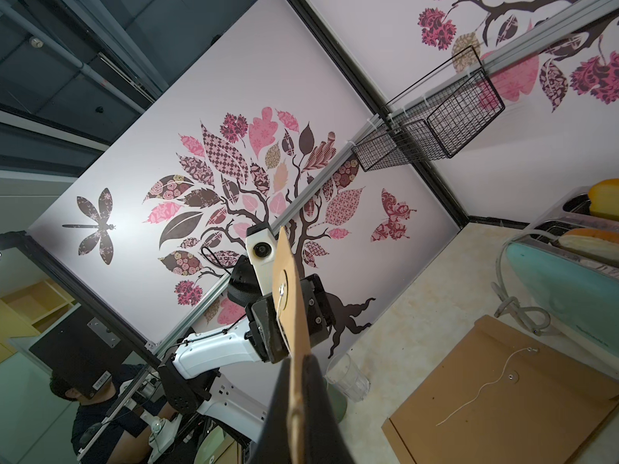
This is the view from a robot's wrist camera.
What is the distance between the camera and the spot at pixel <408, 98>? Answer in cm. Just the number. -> 74.2
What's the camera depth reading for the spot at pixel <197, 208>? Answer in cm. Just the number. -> 79.4
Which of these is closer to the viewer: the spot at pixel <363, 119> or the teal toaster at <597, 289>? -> teal toaster at <597, 289>
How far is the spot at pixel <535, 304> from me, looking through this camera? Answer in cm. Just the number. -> 55.6
